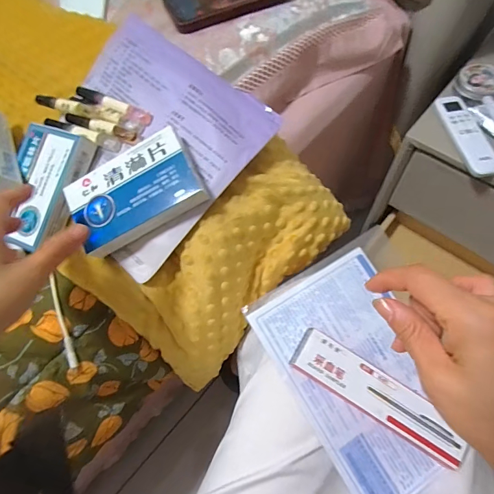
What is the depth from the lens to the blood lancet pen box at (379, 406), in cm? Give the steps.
Edges: (299, 344), (466, 452)
Physical size across the line of sight ≈ 17.6 cm
Size in the image = √((466 − 299)² + (452 − 344)²) = 199 px
Focal length ≈ 360 px
Depth = focal length × physical size ÷ size in the image = 360 × 17.6 ÷ 199 = 31.8 cm
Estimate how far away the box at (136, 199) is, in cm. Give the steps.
Edges: (73, 221), (190, 155)
Physical size across the line of sight ≈ 13.9 cm
Size in the image = √((190 − 73)² + (221 − 155)²) = 134 px
Depth = focal length × physical size ÷ size in the image = 360 × 13.9 ÷ 134 = 37.3 cm
